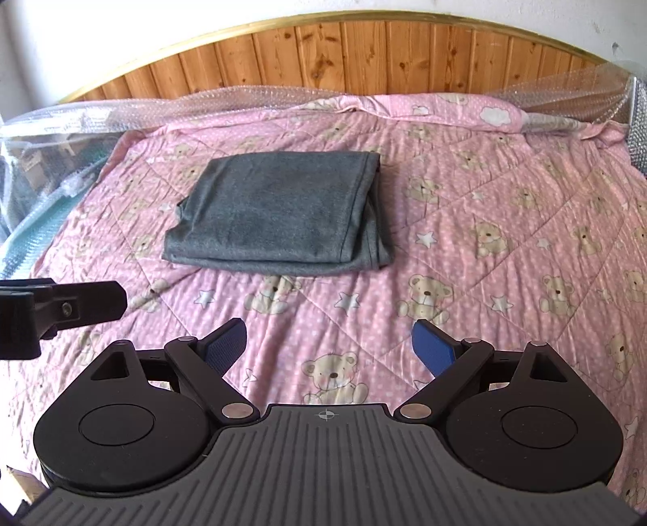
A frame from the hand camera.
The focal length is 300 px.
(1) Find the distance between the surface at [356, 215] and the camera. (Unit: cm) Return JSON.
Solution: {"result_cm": 33.1}
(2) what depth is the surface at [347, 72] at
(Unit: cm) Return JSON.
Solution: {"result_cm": 54.3}
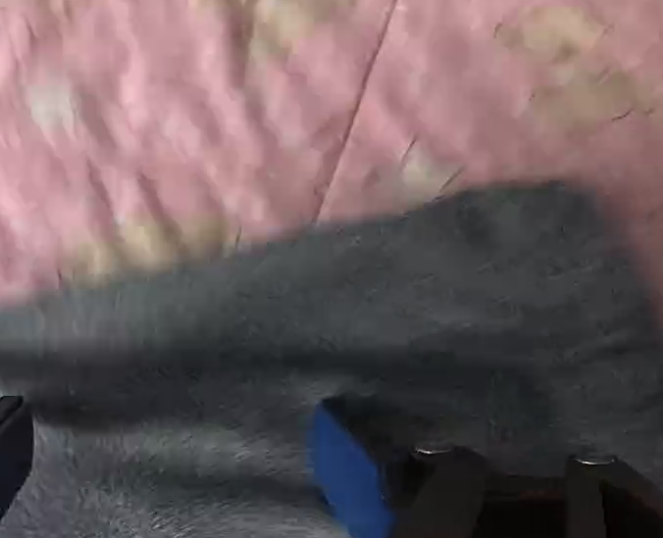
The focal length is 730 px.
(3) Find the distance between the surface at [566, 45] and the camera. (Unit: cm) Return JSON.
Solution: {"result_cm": 25.4}
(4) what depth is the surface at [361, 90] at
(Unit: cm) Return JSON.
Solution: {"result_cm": 22.9}
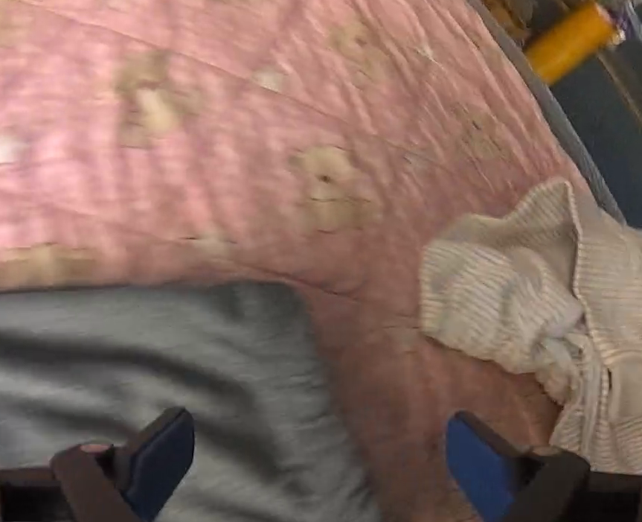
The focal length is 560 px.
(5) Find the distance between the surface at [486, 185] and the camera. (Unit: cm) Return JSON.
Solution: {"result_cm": 40.5}
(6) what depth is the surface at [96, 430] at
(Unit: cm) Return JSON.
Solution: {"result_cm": 20.9}
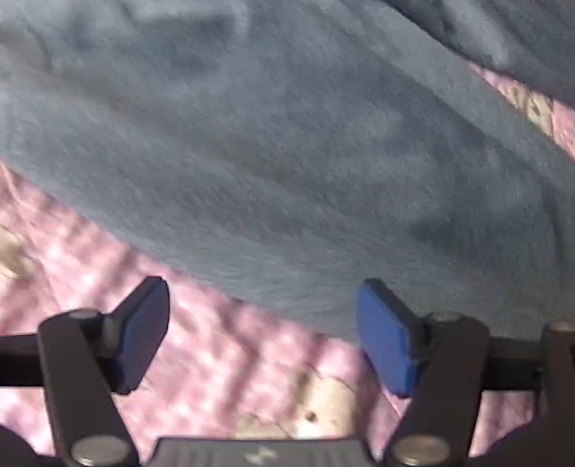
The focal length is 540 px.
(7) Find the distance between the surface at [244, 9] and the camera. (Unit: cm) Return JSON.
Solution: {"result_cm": 32.3}
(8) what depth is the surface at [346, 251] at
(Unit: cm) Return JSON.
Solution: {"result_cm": 27.5}
